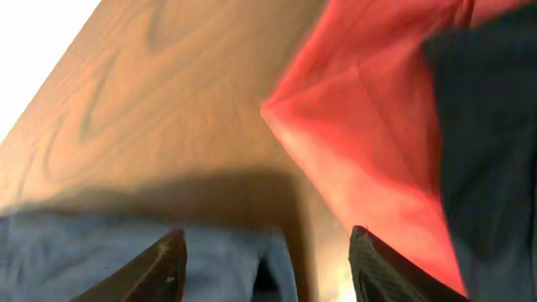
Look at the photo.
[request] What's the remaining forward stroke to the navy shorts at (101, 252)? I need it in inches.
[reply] Something like 5.7in.
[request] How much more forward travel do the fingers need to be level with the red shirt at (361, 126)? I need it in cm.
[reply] About 5.4cm.
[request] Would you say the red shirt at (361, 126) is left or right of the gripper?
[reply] The red shirt at (361, 126)? right.
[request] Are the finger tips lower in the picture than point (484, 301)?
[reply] No.
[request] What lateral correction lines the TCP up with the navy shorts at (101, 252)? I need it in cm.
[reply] 17.7cm left.
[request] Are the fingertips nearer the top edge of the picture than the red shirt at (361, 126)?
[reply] No.
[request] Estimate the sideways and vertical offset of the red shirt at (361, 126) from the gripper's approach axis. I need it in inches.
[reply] Go 1.8in right and 1.0in up.
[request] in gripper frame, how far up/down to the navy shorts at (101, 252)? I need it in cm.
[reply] It's 14.8cm down.
